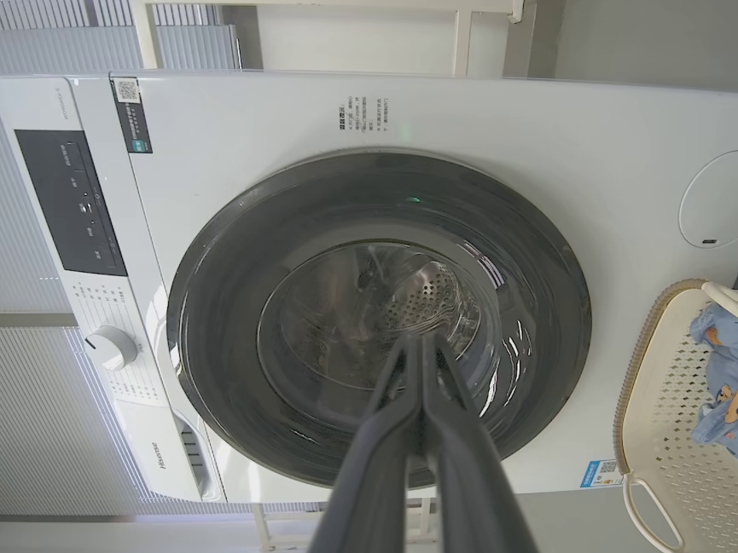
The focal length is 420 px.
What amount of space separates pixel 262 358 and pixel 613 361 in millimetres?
429

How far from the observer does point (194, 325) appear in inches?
17.01

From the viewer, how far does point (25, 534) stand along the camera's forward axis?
7.579 feet

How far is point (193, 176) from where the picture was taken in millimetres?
407

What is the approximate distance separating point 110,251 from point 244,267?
0.146 meters

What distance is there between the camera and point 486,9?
99.0 centimetres

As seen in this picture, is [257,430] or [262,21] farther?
[262,21]

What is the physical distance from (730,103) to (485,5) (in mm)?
796

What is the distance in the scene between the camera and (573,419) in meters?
0.556

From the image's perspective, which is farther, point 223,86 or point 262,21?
point 262,21

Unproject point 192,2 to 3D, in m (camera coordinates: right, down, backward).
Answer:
(-0.373, -0.583, -0.917)

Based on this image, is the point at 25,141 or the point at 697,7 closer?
the point at 25,141

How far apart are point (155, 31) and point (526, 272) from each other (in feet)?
3.156

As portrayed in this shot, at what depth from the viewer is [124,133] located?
0.386m

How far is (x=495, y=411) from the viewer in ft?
1.719

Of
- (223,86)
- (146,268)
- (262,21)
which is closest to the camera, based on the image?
(223,86)

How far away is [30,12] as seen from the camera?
1.085 meters

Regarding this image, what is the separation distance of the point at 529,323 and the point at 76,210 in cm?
46.9

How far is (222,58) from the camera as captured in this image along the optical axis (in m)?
1.059

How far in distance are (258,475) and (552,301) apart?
0.465 metres

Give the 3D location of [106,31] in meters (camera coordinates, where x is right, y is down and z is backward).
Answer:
(-0.662, -0.621, -1.104)

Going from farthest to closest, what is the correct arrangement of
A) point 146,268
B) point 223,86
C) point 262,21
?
point 262,21 > point 146,268 > point 223,86

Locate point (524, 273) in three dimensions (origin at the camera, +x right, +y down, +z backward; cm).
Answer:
(15.7, -0.2, -41.4)
